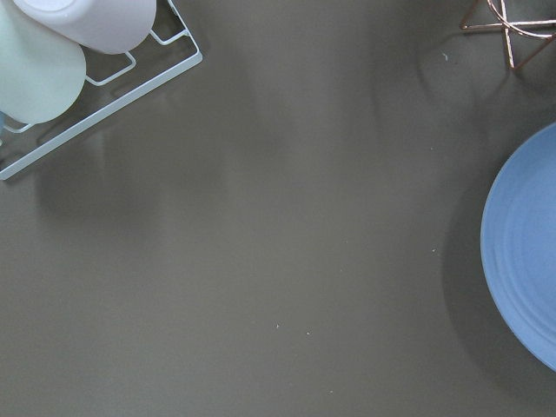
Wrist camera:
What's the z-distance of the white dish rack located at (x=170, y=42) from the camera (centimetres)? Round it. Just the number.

38

